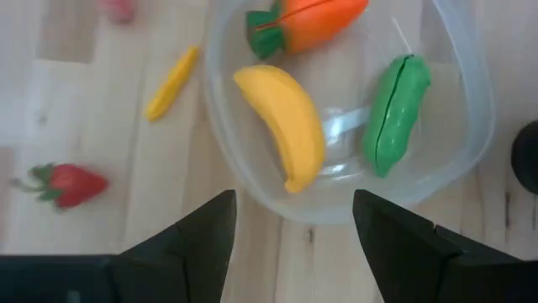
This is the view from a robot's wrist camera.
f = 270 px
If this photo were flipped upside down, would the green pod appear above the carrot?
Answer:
yes
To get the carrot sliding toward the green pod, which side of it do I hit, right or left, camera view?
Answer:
left
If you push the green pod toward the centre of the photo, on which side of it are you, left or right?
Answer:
right
